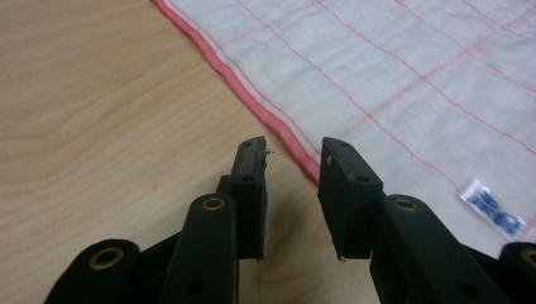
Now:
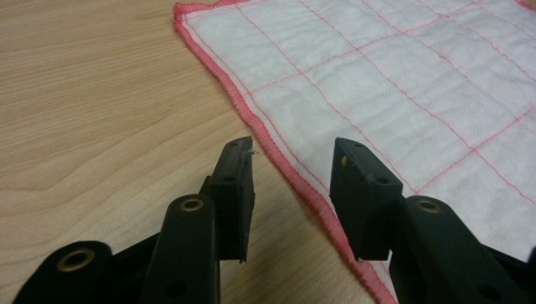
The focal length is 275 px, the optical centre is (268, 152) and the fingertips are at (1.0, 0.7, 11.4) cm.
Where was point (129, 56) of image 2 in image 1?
[110, 25]
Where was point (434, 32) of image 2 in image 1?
out of view
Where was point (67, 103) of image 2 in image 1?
[57, 68]
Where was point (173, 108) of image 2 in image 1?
[152, 65]
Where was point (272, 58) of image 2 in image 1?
[239, 16]
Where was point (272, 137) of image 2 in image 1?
[241, 81]
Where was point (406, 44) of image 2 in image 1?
out of view
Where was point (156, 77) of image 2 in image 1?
[135, 41]
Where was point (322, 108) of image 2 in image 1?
[286, 53]
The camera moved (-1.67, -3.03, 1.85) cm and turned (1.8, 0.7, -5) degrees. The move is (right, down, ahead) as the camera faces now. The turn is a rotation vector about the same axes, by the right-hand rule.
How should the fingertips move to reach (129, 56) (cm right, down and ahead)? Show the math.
In image 1: (110, 25)
Lens distortion: small
Without the rotation = (110, 25) rotated by (-1.8, -0.7, 5) degrees = (119, 21)
Shift in y = 21 − 56 = -35 px
Pixels from centre = 21 − 152 = -131 px
Depth = (focal length × move down − pixels from centre × move ahead) ÷ shift = (275 × (-3.03) − (-131) × 1.85) ÷ (-35) = (-833.25 − (-242.35)) ÷ (-35) = -590.9 ÷ (-35) = 16.9 cm
Right of the camera = (x − centre x) × depth ÷ focal length = (129 − 268) × 16.9 ÷ 275 = -8.5 cm
Down from the camera = (y − centre y) × depth ÷ focal length = (56 − 152) × 16.9 ÷ 275 = -5.9 cm
From the fingertips = (right, down, depth) − fingertips = (-8.5, -5.9, 16.9) − (1.0, 0.7, 11.4) = (-9.5, -6.6, 5.5) cm
Between the fingers? no
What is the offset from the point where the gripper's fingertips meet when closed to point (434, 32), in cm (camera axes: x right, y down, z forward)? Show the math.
In image 1: out of view, so can't triangulate
Depth ≈ 20.3 cm
Right of the camera ≈ 12.4 cm
Down from the camera ≈ -8.9 cm
From the fingertips = (right, down, depth) − fingertips = (12.4, -8.9, 20.3) − (1.0, 0.7, 11.4) = (11.4, -9.6, 8.9) cm
Between the fingers? no
